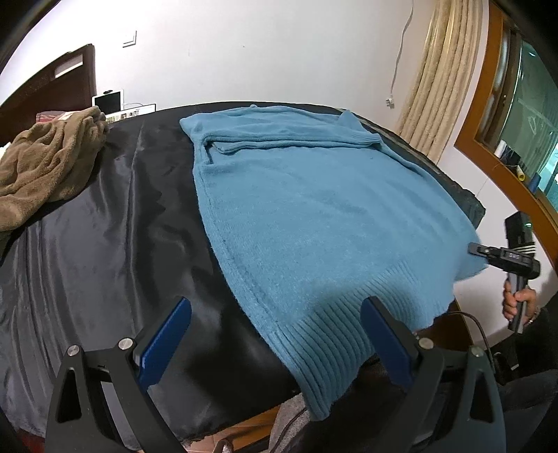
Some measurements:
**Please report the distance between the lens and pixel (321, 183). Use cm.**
About 27.5 cm.

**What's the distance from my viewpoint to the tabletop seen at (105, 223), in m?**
Estimated at 0.184 m.

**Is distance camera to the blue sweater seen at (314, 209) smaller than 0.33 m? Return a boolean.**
true

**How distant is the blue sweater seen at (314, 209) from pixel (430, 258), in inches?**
Around 6.1 in.

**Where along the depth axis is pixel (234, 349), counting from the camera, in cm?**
Approximately 13.1 cm.

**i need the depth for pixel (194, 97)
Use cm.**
Its depth is about 90.1 cm.

